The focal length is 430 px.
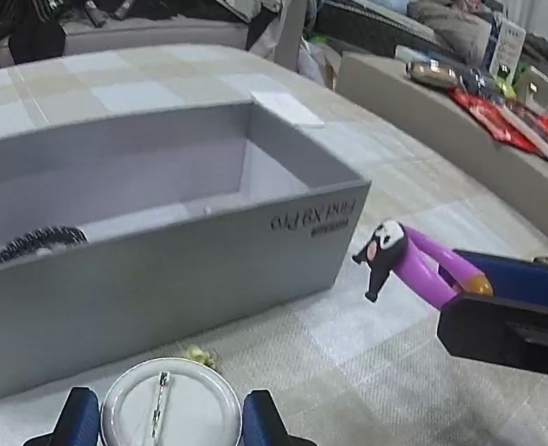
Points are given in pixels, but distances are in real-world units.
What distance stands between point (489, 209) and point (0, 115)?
455 millimetres

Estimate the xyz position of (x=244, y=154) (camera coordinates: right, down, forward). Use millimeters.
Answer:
(-17, -43, 266)

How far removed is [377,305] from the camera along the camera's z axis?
22.4 cm

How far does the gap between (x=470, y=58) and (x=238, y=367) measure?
1.77 m

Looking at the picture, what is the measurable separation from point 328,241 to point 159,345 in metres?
0.09

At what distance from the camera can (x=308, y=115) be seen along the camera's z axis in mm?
437

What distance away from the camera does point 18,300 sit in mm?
112

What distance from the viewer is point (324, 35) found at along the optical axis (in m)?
2.14

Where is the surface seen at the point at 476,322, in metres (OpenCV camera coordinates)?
(0.059, 0.025, 0.112)

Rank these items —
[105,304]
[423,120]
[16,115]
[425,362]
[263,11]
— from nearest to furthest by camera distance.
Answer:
[105,304], [425,362], [16,115], [423,120], [263,11]

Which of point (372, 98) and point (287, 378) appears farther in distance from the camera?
point (372, 98)

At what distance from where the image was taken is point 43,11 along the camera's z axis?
107.0 centimetres

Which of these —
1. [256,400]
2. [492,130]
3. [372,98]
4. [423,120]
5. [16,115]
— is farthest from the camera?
[372,98]

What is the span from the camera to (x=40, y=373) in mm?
134

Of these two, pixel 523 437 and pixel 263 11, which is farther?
pixel 263 11

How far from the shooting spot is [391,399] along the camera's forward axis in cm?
17.5

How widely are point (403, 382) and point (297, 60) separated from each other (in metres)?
1.58

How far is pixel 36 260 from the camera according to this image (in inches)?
4.33

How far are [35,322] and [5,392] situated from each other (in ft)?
0.13

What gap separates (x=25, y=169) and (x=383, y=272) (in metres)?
0.17

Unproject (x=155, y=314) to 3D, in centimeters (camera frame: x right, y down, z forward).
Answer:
(-4.4, 3.4, 15.5)

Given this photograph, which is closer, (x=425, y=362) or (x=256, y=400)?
(x=256, y=400)

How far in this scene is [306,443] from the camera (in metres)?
0.09
